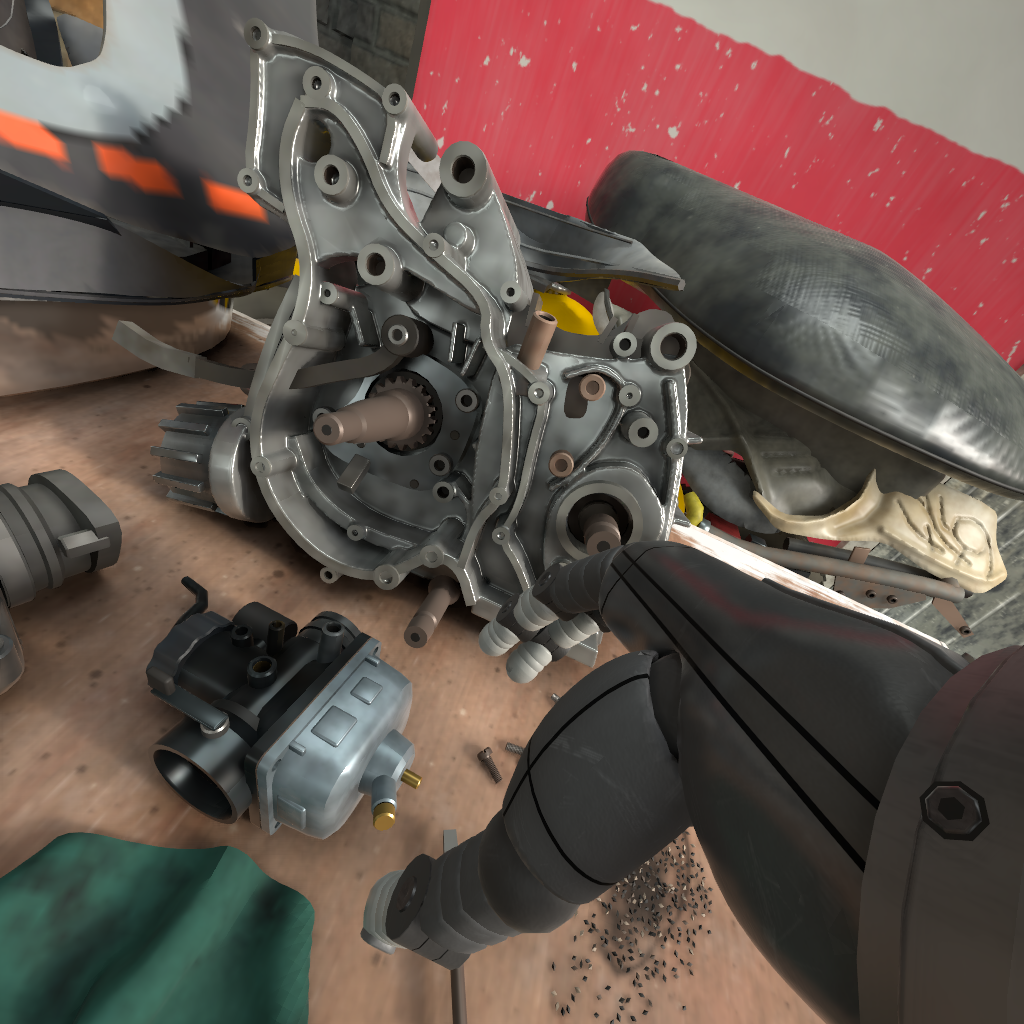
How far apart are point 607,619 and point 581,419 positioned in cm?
15.8

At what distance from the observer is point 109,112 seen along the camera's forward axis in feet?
0.788

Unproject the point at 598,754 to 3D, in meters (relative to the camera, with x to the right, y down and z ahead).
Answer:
(0.013, 0.035, 0.070)

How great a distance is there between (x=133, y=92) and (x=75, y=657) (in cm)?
28.2

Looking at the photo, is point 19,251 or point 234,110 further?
point 234,110

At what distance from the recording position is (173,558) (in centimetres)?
25.0

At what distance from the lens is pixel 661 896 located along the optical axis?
0.210m

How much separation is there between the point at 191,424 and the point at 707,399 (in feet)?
2.240

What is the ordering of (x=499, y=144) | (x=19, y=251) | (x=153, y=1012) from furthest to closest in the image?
(x=499, y=144) → (x=19, y=251) → (x=153, y=1012)

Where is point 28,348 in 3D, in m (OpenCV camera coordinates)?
(-0.277, -0.094, 0.279)

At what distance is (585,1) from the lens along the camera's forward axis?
0.884 metres

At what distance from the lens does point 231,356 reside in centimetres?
41.8

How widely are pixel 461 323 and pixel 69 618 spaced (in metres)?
0.222

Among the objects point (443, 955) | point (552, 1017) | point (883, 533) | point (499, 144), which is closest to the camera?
point (443, 955)

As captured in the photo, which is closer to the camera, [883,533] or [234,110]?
[234,110]

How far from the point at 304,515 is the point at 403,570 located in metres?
0.065

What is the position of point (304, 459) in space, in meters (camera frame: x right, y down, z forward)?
(-0.114, -0.029, 0.268)

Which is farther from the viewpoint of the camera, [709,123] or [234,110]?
[709,123]

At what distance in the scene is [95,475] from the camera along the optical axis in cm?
27.2

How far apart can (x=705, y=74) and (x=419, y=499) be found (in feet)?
3.556

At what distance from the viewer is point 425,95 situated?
1.013 meters

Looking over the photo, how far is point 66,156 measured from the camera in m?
0.230

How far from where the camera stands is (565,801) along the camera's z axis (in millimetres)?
72
